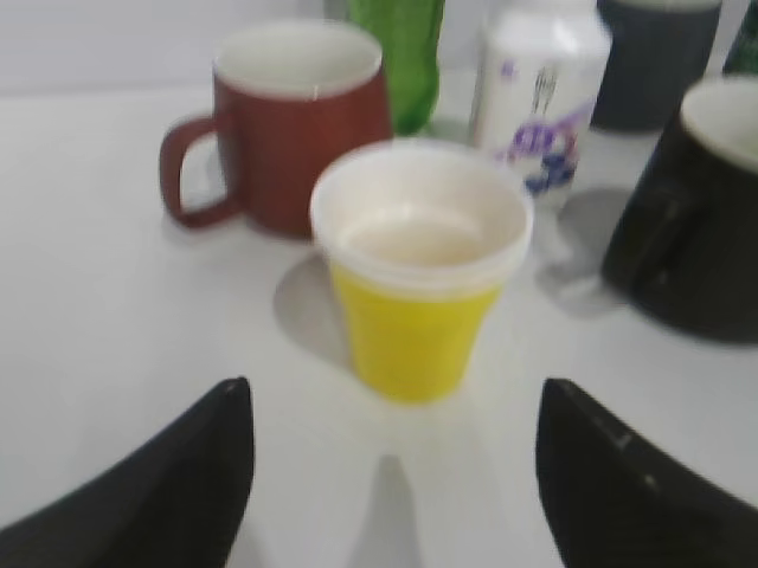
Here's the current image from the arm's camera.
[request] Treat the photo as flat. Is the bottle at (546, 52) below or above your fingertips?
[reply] Above
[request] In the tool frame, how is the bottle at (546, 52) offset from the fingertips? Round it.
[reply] Right: 3 inches, up: 3 inches, forward: 7 inches
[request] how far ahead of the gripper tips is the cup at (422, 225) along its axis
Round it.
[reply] Roughly 4 inches
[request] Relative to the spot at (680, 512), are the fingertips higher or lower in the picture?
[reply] Higher
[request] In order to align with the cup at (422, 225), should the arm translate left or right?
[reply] Right
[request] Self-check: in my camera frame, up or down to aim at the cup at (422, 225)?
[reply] Up
